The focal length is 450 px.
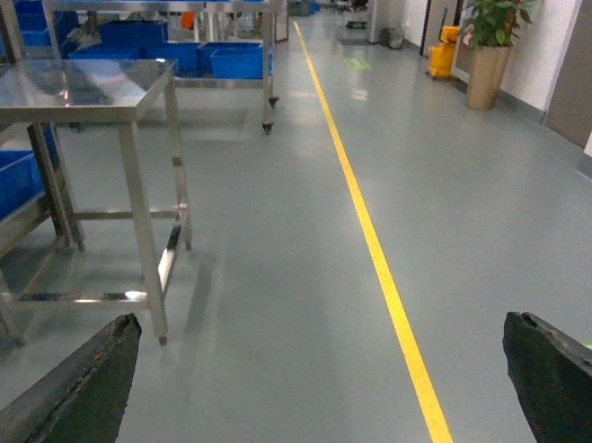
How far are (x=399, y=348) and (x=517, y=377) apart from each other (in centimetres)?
145.2

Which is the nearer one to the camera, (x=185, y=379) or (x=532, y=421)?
(x=532, y=421)

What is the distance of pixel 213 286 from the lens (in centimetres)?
171.7

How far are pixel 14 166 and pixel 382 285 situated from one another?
148.0cm

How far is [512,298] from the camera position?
5.672 feet

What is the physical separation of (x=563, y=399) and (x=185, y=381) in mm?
1361

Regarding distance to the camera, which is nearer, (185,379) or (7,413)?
(7,413)

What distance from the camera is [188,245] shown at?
1.941 meters

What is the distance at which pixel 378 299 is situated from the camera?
1694mm

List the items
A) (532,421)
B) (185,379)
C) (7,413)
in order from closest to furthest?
(7,413), (532,421), (185,379)

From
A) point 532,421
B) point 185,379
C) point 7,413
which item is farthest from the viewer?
point 185,379

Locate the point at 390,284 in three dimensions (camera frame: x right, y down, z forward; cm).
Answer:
(36.6, 24.8, 177.9)

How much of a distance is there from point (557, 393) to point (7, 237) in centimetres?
179.7

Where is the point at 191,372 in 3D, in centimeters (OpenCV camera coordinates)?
(-31.8, 45.8, 134.7)

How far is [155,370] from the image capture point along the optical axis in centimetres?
134.6

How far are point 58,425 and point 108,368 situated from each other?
0.015 metres

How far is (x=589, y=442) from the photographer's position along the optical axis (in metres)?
0.079

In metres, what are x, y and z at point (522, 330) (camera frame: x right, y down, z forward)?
(0.047, 0.023, 0.096)

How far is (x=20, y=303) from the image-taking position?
1.325 metres

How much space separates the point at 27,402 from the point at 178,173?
5.742ft

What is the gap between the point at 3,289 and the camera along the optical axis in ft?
4.318

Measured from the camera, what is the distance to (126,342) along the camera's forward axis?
9.0 centimetres
